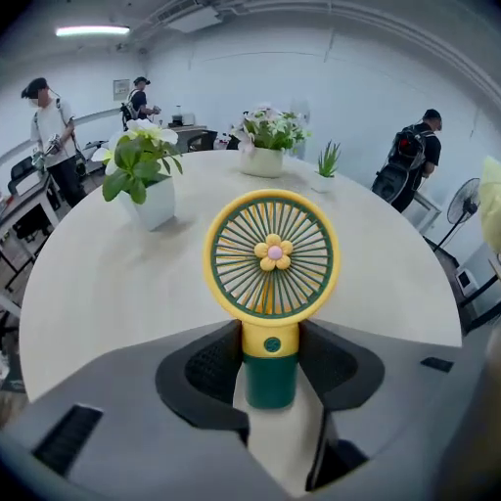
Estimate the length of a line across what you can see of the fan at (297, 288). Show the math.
Actual span ≈ 7.5 cm
Edges: (229, 312), (337, 275)
Apparent span = sqrt((337 - 229)^2 + (312 - 275)^2) = 114 px
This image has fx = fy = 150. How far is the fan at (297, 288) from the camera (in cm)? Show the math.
Depth = focal length * actual span / apparent span = 150 * 7.5 / 114 = 9.9 cm
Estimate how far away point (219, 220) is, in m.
0.095
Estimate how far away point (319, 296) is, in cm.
9.3
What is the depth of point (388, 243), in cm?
27.0
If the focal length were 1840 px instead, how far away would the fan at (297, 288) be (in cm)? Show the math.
Depth = focal length * actual span / apparent span = 1840 * 7.5 / 114 = 121.1 cm
